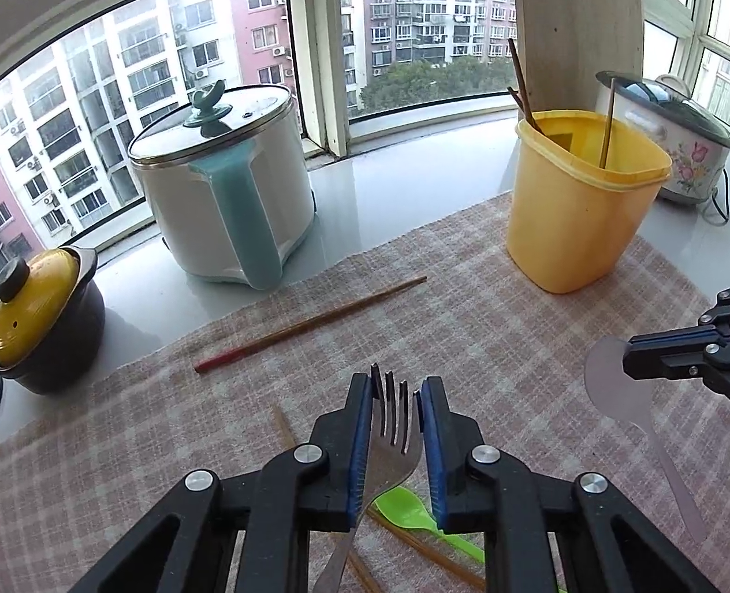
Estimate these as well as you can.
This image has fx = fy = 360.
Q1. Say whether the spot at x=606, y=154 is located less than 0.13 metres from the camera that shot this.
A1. no

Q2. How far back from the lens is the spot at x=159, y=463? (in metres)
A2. 0.223 metres

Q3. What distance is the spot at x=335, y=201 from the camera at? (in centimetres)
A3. 42.5 centimetres

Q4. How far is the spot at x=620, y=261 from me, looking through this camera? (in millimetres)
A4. 324 millimetres

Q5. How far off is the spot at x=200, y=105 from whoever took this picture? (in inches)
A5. 10.5 inches

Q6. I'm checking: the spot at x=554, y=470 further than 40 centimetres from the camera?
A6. no

